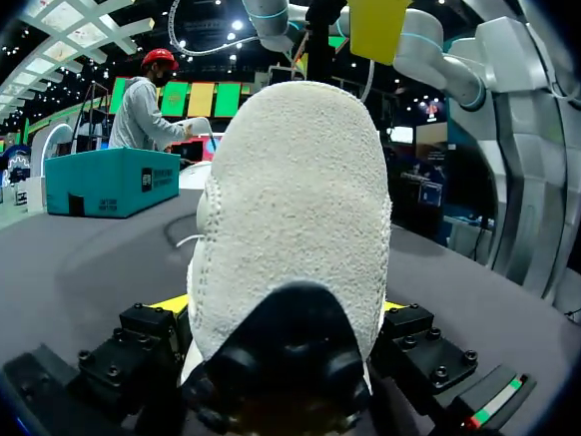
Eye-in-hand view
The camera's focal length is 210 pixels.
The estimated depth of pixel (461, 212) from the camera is 1.035 metres.
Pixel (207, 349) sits 0.047 metres from the camera.
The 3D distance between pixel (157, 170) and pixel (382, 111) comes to 2.949 metres.
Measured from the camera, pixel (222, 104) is 4.311 metres away.
